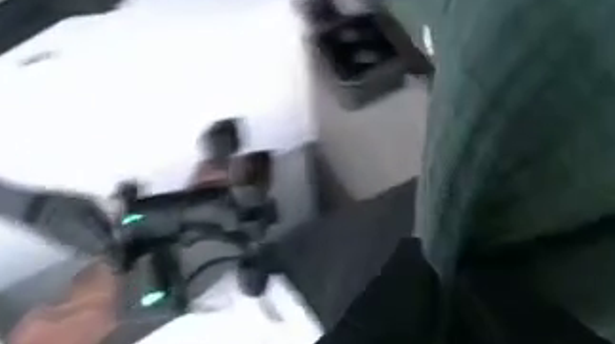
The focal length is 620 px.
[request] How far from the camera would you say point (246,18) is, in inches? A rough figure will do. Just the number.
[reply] 114
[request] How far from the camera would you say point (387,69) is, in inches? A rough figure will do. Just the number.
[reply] 13
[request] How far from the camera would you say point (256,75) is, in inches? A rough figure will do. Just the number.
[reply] 120
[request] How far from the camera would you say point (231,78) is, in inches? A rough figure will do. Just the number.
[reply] 118
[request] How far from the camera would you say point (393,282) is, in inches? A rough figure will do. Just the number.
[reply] 3
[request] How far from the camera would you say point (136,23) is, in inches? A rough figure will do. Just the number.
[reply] 106
